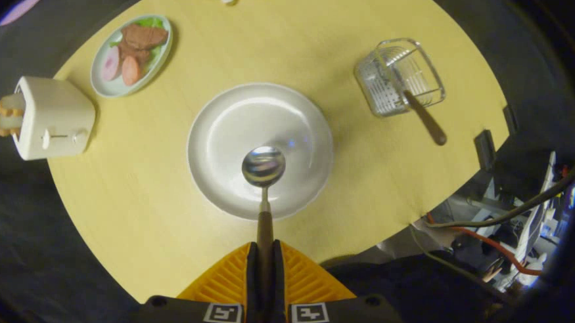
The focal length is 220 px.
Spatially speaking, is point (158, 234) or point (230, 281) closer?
point (230, 281)

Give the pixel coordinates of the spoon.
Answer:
(263, 184)

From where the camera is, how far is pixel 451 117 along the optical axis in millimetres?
300

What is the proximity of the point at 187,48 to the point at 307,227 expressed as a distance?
0.415m

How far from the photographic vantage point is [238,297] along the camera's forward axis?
7.5cm

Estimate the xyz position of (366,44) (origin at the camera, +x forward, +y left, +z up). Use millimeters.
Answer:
(305, -142, 233)

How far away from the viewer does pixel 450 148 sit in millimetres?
302

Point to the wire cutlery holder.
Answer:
(399,77)

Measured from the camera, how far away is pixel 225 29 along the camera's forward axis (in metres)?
0.310

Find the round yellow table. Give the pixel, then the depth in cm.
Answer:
[317, 33], 30.9 cm

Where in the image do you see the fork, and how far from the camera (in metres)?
[426,117], 0.190 metres

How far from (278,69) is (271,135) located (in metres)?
0.126

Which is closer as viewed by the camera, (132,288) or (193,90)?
(193,90)

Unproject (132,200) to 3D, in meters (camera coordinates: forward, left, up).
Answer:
(0.333, 0.299, -0.086)

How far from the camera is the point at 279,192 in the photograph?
0.315 m

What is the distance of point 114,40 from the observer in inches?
11.07

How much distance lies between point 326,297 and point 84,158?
553 mm

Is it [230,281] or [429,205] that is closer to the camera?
[230,281]

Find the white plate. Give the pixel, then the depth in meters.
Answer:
(232,118), 0.305 meters

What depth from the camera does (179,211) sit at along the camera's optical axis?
330 millimetres

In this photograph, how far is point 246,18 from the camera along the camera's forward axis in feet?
1.015

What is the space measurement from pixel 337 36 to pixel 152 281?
2.292 ft
